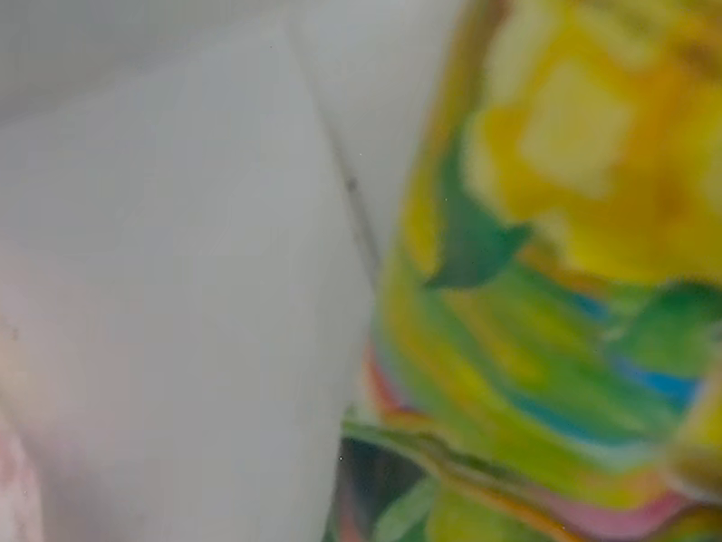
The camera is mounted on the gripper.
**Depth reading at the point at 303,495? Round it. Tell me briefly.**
The distance from the camera to the point at 303,495 is 4 inches.

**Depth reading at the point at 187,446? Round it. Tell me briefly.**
The distance from the camera to the point at 187,446 is 4 inches.

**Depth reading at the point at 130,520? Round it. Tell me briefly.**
The distance from the camera to the point at 130,520 is 5 inches.

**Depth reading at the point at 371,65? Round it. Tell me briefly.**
The distance from the camera to the point at 371,65 is 3 inches.

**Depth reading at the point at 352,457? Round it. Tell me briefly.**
The distance from the camera to the point at 352,457 is 3 inches.

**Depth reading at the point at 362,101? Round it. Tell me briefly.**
The distance from the camera to the point at 362,101 is 3 inches.

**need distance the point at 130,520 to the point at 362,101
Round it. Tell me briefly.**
Taking depth into account, the point at 130,520 and the point at 362,101 are 3 inches apart.

